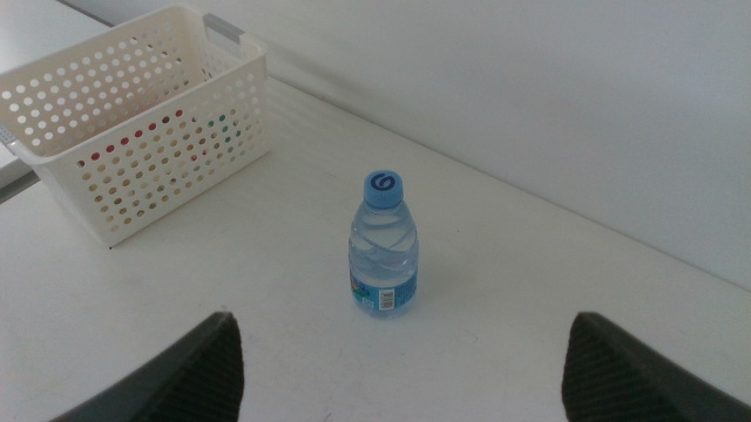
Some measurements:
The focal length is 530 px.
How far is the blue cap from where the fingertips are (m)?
0.296 metres
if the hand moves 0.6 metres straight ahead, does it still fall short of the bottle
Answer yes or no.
no
